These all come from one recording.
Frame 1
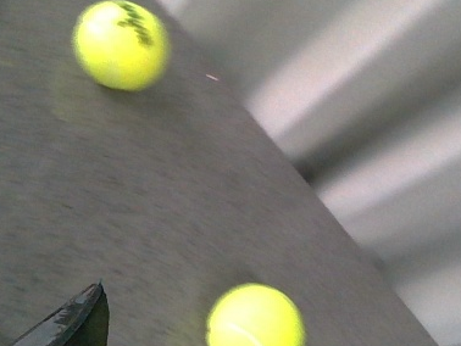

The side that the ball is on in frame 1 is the left.
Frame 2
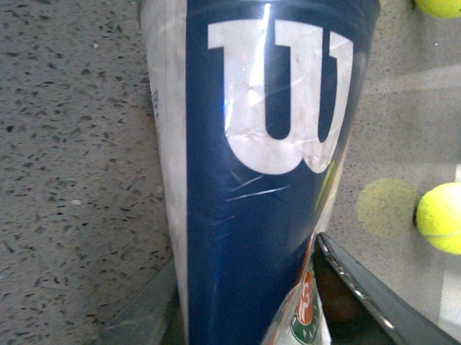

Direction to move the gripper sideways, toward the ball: right.
